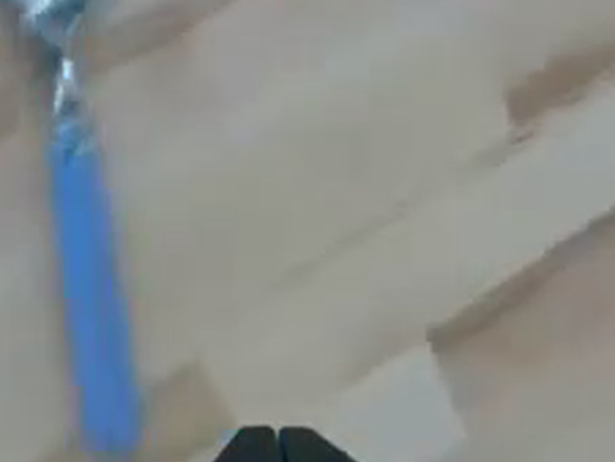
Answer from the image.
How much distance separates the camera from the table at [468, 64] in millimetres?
288 mm.
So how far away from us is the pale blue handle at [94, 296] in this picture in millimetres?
242 mm.
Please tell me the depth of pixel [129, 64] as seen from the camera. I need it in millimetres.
240 mm.
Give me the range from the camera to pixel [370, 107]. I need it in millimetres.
275 mm.
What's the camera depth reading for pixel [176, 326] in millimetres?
256 mm.
